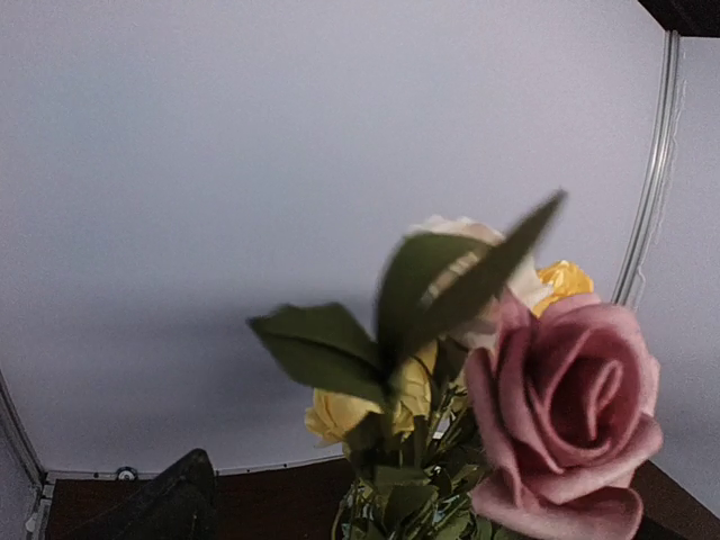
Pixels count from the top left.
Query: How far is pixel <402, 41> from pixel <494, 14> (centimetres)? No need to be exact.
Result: I'd say 16 cm.
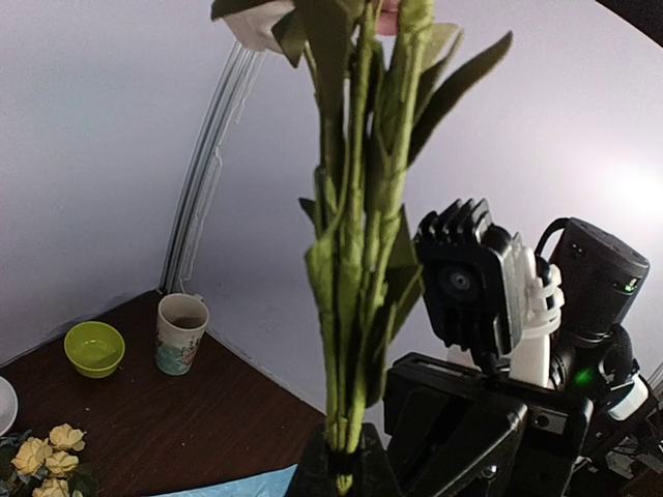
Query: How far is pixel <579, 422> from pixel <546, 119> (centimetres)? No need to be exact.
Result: I'd say 50 cm.
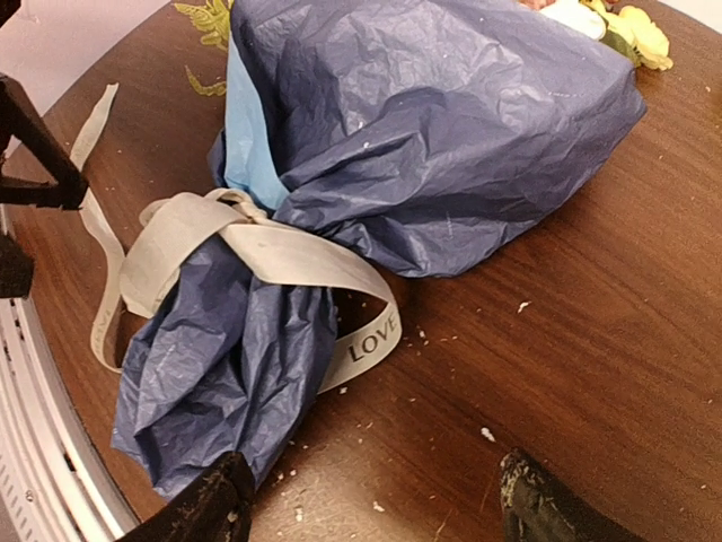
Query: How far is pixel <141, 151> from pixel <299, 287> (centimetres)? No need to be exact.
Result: I'd say 27 cm.
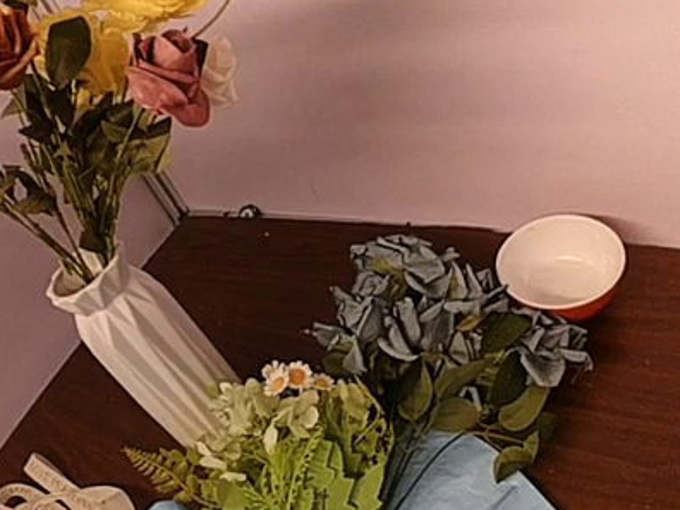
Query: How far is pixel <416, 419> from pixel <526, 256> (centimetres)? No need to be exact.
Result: I'd say 19 cm.
